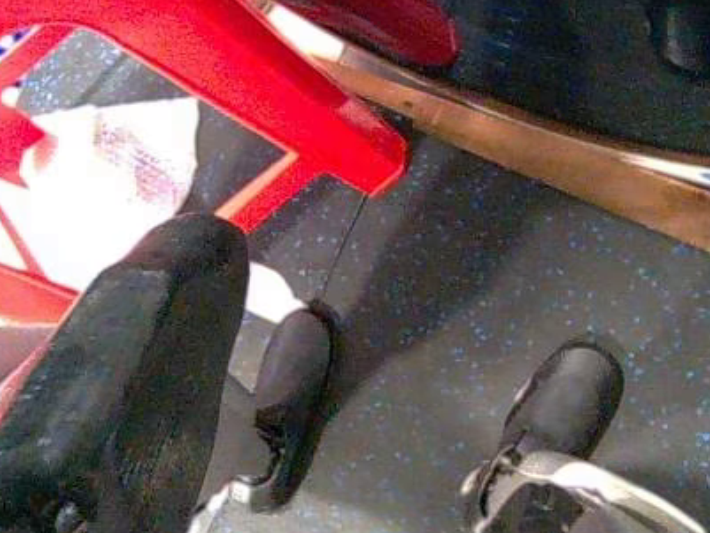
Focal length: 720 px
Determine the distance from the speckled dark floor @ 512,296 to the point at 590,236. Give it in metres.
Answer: Close to 0.089 m.
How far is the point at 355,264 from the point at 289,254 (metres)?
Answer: I get 0.075 m.
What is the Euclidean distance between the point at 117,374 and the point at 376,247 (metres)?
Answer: Roughly 0.650 m in a straight line.
